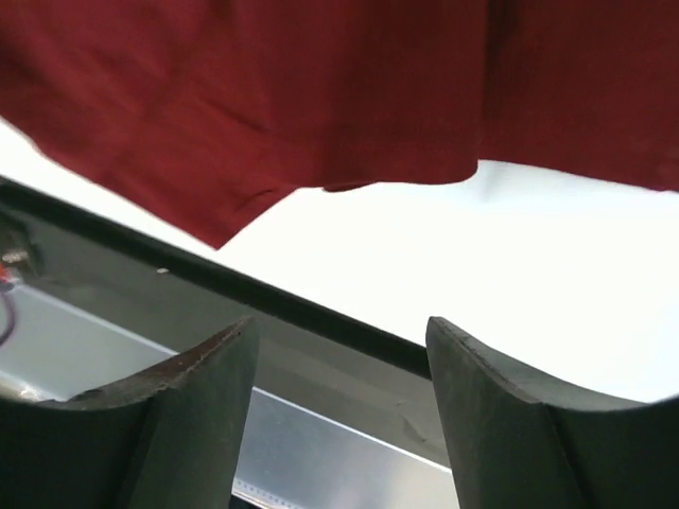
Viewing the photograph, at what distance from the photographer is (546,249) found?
224mm

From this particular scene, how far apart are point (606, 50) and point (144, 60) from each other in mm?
218

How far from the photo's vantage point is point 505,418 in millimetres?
80

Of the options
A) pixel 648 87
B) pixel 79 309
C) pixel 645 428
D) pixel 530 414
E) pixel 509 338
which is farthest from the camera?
pixel 79 309

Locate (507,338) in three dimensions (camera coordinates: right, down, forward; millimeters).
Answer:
(118, 48, 283)

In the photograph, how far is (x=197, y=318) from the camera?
0.390m

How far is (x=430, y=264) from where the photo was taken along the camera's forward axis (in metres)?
0.259

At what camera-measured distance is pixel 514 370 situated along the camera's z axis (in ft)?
0.298

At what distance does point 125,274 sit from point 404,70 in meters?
0.319

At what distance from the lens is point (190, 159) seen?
0.251m

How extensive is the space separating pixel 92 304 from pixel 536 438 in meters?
0.480

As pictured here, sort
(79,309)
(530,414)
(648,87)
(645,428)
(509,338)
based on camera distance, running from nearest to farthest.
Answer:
1. (645,428)
2. (530,414)
3. (648,87)
4. (509,338)
5. (79,309)

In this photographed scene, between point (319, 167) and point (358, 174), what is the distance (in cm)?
2.1

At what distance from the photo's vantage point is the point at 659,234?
0.196 meters

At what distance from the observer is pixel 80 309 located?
46.1cm

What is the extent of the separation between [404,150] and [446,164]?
2.1 centimetres

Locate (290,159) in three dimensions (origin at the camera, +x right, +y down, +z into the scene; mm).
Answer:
(-26, -60, 223)

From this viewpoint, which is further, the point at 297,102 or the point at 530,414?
the point at 297,102

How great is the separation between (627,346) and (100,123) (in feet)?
1.203

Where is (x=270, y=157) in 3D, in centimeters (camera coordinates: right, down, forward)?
(-3.8, -6.3, 22.8)

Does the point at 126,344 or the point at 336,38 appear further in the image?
the point at 126,344

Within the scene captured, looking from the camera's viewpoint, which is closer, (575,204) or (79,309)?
(575,204)

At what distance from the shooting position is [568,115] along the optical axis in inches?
6.70
